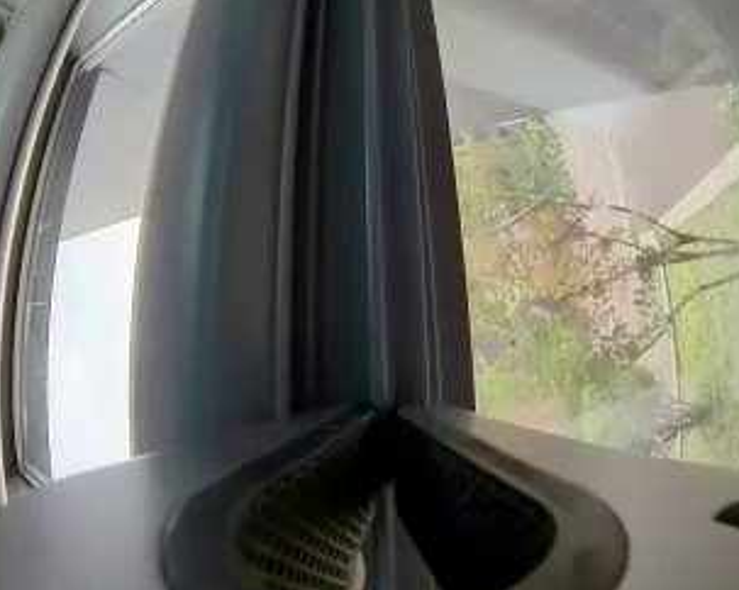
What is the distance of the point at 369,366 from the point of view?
0.116 m

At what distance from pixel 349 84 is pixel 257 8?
0.048m

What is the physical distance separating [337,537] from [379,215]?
9.4 centimetres

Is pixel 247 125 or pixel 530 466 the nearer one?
pixel 530 466

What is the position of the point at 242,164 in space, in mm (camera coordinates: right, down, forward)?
(-41, -40, 110)

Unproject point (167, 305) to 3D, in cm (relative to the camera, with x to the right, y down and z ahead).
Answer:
(-6.3, 0.5, 11.0)

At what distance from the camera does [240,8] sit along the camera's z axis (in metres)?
0.111

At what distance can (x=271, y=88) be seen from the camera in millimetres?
113

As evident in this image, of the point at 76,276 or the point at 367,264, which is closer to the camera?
the point at 367,264

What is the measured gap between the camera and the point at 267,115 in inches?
4.45

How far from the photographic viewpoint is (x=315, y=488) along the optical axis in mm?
83

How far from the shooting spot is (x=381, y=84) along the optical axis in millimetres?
119

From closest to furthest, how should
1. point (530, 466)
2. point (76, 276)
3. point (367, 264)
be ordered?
point (530, 466) < point (367, 264) < point (76, 276)

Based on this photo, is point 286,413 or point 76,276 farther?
point 76,276

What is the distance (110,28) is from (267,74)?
2.121 ft

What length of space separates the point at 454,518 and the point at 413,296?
2.57 inches

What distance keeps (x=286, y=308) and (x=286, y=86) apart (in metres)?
0.078

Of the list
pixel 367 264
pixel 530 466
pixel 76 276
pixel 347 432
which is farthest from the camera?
pixel 76 276

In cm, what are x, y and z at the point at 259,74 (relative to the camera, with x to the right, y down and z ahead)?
(-4.0, -7.5, 11.1)

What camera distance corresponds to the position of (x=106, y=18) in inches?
17.11

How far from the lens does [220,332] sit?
0.108 metres

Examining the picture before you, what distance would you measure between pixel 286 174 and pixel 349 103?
3.4cm

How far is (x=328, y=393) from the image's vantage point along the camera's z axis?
11.9cm
